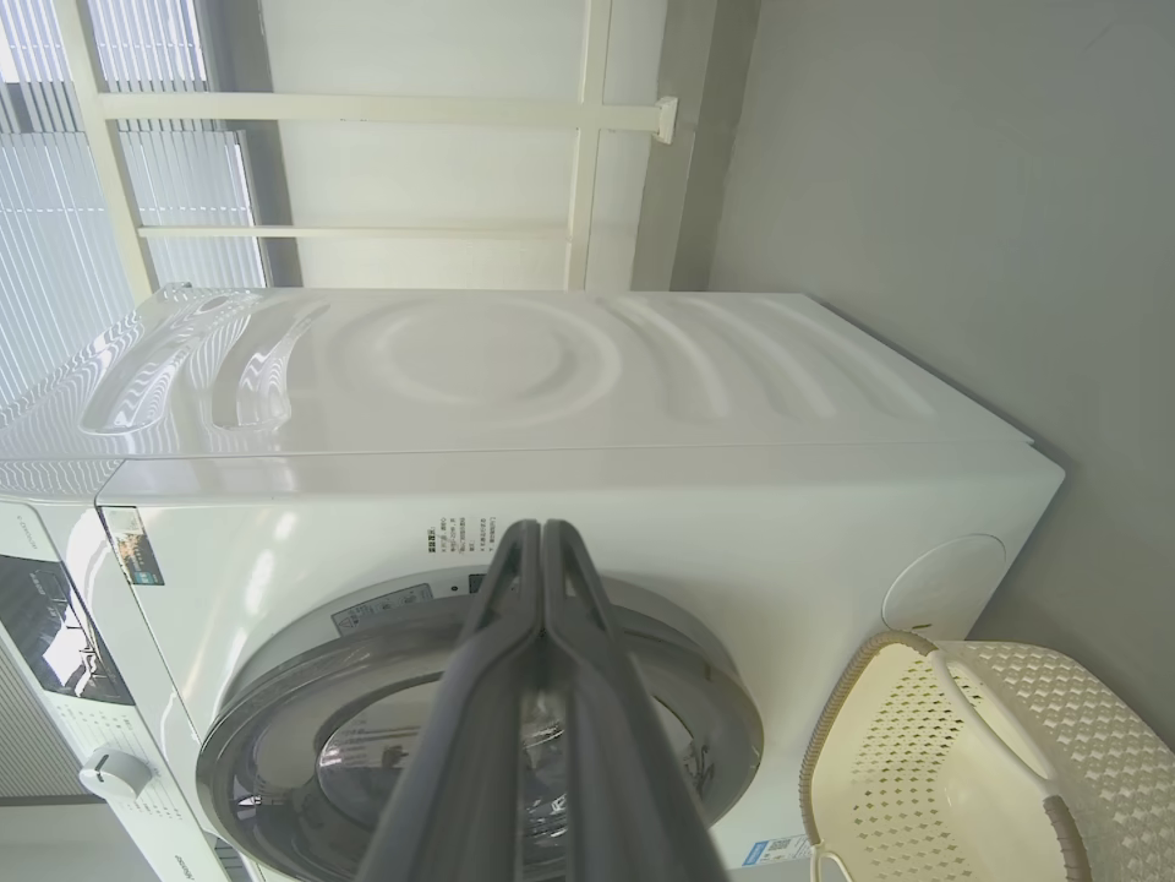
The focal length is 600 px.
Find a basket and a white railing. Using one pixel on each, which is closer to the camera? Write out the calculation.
Basket: at (932, 785), depth ≈ 57.8 cm
White railing: at (583, 114), depth ≈ 111.0 cm
Compare the depths: 57.8 < 111.0
Answer: basket
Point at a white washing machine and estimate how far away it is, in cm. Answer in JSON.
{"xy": [224, 512], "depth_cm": 38.8}
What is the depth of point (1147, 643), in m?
0.408
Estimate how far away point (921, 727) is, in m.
0.540
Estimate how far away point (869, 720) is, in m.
0.536
